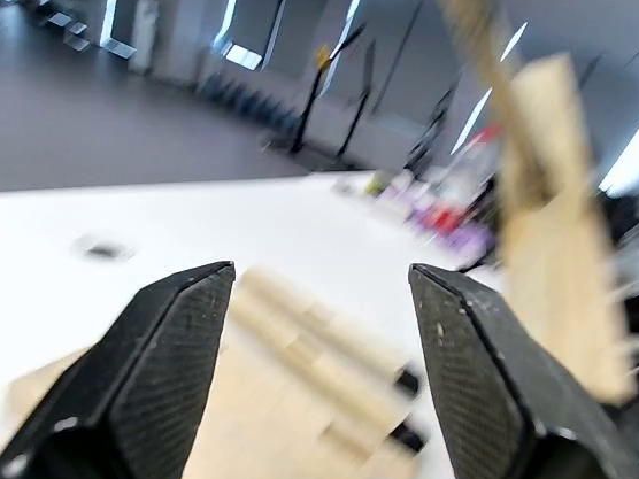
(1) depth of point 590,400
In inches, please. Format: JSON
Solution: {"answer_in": 2.0}
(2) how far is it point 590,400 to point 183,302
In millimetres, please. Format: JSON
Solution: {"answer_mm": 72}
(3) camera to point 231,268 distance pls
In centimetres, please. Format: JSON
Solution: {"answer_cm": 10.0}
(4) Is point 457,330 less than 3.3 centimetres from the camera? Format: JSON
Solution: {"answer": false}
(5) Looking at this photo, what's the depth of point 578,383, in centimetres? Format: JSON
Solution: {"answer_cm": 5.2}
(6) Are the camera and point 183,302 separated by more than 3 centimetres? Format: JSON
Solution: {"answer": true}
